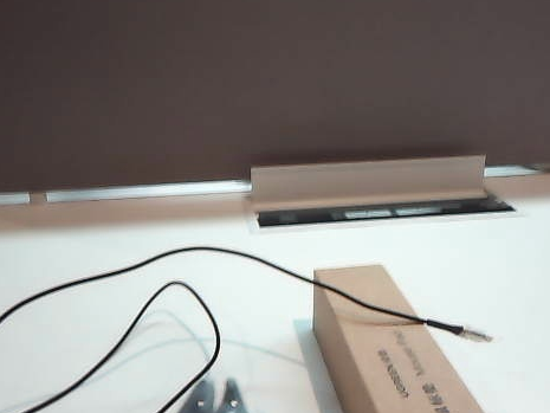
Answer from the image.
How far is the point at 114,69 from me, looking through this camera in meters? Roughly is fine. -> 0.73 m.
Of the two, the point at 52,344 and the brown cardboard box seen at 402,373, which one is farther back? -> It's the point at 52,344.
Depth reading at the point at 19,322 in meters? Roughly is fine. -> 0.53 m or so.
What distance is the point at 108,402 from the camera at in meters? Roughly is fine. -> It's 0.44 m away.
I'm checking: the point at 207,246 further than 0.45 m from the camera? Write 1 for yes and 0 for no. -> 1
